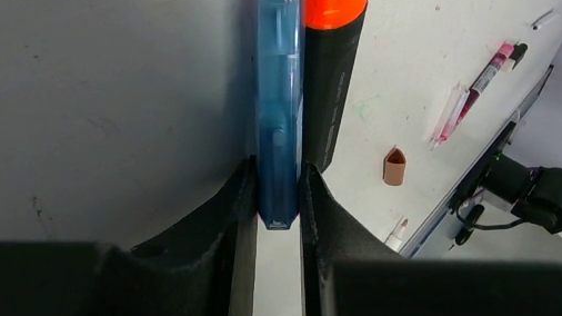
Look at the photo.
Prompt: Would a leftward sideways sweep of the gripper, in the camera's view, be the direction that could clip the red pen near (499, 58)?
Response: no

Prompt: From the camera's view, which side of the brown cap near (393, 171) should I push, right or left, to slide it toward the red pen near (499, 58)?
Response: left

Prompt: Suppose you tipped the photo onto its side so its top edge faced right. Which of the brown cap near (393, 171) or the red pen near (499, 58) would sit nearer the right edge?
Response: the red pen

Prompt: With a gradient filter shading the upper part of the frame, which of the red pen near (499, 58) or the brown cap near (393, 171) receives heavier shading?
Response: the red pen

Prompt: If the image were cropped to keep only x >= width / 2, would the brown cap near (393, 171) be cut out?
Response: no

